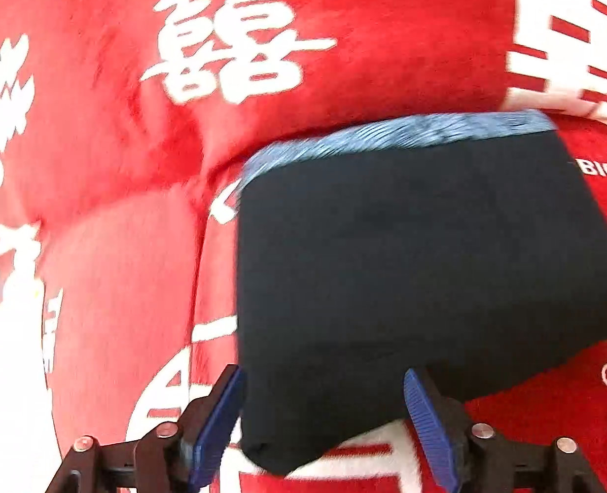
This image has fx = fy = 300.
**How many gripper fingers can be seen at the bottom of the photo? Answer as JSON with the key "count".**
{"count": 2}

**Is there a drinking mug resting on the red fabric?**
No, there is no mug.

**What's the camera's distance to the red blanket at <101, 250>?**
32.0 centimeters

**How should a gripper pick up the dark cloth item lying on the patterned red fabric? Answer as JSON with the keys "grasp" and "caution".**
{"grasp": "pinch a raised edge or corner of the dark cloth and lift slowly", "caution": "avoid catching the red fabric underneath"}

**please estimate depth for pixel <507, 445>**
5.4 centimeters

**What distance separates pixel <363, 293> from the red blanket at <101, 250>?**
33.0 centimeters

